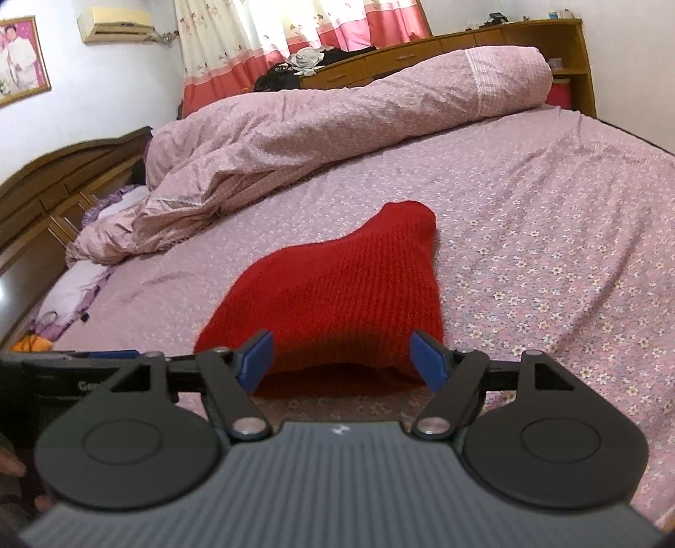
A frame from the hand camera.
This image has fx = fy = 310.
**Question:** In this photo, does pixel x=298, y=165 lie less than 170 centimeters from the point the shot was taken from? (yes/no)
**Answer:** Yes

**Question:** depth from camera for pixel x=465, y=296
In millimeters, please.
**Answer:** From the lens, pixel x=465, y=296 is about 297 millimeters away.

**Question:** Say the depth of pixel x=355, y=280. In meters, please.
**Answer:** Pixel x=355, y=280 is at a depth of 0.246 meters.

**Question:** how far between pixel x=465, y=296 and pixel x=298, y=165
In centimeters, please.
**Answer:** The distance from pixel x=465, y=296 to pixel x=298, y=165 is 60.2 centimeters.

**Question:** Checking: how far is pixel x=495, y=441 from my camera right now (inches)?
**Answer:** In camera coordinates, pixel x=495, y=441 has a depth of 1.9 inches.

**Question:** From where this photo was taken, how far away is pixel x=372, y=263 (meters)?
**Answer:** Pixel x=372, y=263 appears at a camera distance of 0.256 meters.

